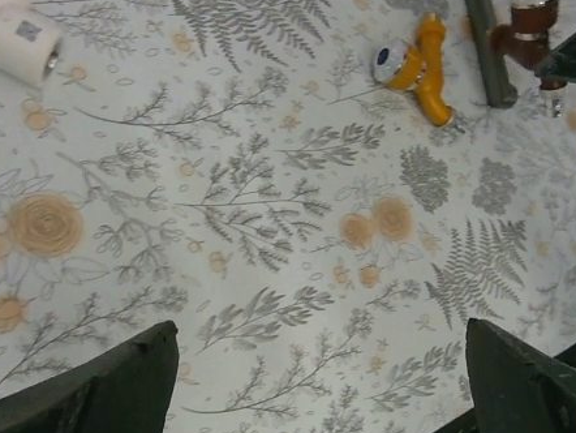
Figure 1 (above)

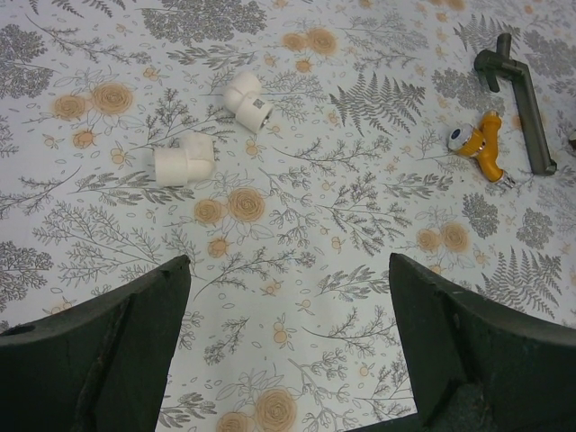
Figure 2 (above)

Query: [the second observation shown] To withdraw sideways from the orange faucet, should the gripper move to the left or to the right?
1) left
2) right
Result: 1
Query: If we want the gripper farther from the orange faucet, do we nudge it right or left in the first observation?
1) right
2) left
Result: 2
